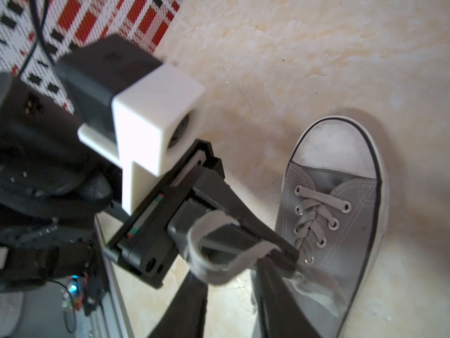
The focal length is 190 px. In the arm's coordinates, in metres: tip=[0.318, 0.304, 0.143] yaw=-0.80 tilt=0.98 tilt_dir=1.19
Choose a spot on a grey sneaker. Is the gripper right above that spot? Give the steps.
Grey sneaker: pixel (332, 217)
Spot straight below the gripper: (295, 264)
Offset right in the picture ≈ 0.045 m
Offset up in the picture ≈ 0.035 m
Picture right, in the arm's axes = (cos(yaw), sin(yaw)) = (cos(-0.80), sin(-0.80)) = (0.697, -0.717)
Picture up, in the arm's axes = (-sin(yaw), cos(yaw)) = (0.717, 0.697)
Move = offset right · picture right + offset up · picture up = 0.045 · (0.697, -0.717) + 0.035 · (0.717, 0.697) = (0.056, -0.008) m
Goal = tip + move = (0.318, 0.304) + (0.056, -0.008) = (0.374, 0.296) m
Distance to move = √(0.056² + (-0.008)²) = 0.057 m
Lined up (within 0.02 m)? 0.057 ≥ 0.02, so no
